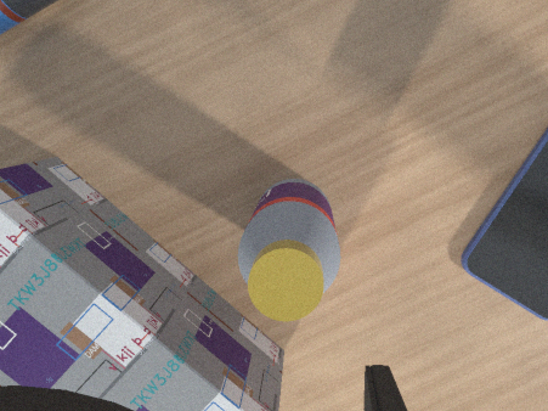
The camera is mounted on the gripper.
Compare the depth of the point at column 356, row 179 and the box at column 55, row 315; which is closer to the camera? the box at column 55, row 315
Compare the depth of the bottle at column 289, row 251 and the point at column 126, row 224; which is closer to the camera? the bottle at column 289, row 251
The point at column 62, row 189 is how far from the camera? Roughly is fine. approx. 30 centimeters
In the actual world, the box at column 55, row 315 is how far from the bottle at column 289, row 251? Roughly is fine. approx. 12 centimeters
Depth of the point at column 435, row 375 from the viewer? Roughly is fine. approx. 35 centimeters
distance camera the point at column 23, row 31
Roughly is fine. approx. 32 centimeters
